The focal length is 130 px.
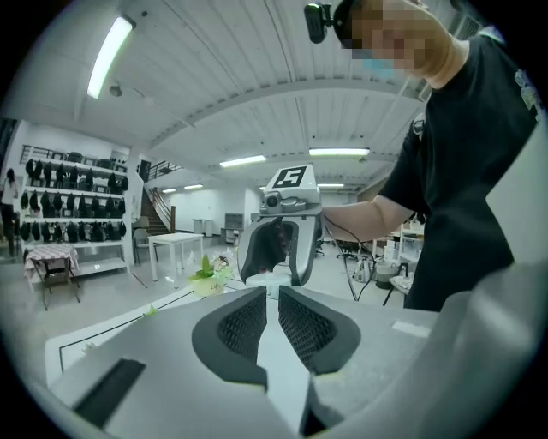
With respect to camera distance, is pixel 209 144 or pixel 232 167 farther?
pixel 232 167

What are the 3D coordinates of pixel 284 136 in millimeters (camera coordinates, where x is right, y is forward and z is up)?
(272, 2557, 1882)

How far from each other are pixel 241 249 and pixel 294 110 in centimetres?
250.5

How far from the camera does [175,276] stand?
166.2 centimetres

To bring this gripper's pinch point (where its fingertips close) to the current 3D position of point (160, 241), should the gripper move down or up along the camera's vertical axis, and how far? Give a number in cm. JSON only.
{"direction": "down", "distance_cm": 24.9}

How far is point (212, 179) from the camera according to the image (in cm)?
518.6

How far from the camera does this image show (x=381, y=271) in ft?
5.614

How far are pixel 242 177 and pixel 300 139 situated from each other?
3062 millimetres

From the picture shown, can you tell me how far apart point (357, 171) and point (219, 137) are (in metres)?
4.352

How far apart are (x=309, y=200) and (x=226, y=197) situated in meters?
5.434

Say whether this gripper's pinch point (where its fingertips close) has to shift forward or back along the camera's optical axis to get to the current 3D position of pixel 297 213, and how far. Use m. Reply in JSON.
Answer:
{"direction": "forward", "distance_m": 0.080}

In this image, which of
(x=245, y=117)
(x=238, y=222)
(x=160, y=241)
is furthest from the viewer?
(x=238, y=222)

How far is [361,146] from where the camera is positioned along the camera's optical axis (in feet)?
8.058

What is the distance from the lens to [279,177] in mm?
224

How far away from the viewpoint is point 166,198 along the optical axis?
5410mm

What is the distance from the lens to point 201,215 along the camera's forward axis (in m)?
5.259

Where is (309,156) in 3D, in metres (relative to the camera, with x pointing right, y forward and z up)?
(1.004, 3.217, 1.770)

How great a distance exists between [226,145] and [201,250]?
2592 millimetres

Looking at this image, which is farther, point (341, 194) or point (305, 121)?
point (341, 194)

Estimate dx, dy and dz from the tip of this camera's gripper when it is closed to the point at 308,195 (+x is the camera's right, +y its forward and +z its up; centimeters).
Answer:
(4.7, 8.0, 9.3)

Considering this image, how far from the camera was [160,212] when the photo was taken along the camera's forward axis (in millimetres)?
4802

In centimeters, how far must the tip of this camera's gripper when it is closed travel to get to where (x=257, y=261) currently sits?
5.9

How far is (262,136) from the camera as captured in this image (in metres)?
2.586

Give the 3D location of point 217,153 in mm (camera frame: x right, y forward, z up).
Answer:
(-1549, 3279, 1960)

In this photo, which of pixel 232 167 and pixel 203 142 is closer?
pixel 203 142

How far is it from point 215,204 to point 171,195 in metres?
2.572

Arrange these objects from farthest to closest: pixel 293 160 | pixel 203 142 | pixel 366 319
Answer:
pixel 293 160, pixel 203 142, pixel 366 319
